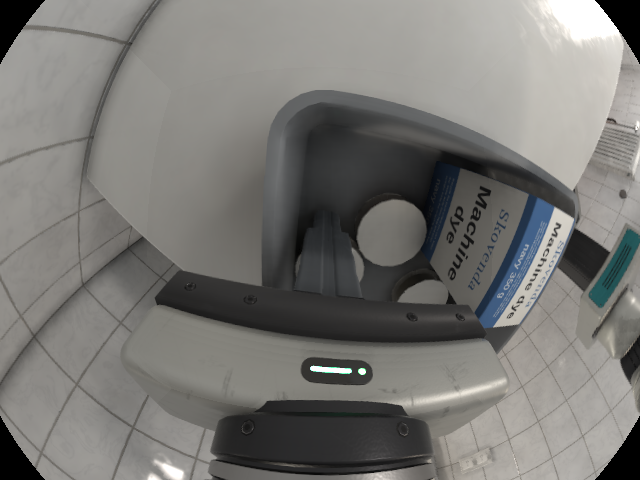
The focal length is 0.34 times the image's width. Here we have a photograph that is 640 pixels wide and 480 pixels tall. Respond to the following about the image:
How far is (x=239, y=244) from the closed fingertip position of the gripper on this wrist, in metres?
0.11

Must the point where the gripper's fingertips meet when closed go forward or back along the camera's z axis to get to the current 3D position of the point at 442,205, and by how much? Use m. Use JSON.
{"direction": "back", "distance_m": 0.035}

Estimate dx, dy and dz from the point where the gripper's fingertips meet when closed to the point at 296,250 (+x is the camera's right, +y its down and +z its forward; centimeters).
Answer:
(-3.1, 2.7, 2.9)

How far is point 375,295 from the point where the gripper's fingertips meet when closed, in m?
0.12

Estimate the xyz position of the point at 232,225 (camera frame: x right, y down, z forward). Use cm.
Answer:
(-9.7, -1.6, 23.1)

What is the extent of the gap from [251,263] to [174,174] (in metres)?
0.14

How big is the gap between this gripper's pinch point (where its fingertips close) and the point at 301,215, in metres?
0.03

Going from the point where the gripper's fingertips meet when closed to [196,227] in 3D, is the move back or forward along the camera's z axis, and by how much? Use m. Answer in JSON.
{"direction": "forward", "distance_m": 0.026}

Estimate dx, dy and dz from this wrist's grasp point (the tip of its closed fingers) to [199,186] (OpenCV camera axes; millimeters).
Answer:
(-138, -43, 4)

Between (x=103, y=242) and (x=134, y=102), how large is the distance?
39.1 cm

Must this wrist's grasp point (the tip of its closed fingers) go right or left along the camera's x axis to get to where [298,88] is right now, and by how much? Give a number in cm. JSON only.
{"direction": "left", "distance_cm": 2.5}

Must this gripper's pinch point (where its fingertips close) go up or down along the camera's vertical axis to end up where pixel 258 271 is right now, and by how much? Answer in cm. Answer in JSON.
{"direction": "down", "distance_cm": 5.4}

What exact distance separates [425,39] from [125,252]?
0.80m

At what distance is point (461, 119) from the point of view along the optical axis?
0.17 metres

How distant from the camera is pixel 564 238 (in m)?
0.08

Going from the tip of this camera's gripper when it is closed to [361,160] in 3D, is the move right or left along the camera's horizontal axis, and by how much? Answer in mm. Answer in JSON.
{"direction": "right", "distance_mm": 33}

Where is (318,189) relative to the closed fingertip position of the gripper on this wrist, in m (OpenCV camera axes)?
(-0.007, -0.033, 0.001)

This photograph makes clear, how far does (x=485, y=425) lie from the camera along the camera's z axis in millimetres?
526

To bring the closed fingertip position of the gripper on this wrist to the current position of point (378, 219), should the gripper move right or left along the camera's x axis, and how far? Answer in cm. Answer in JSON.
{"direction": "right", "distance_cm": 4.7}

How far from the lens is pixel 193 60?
148mm
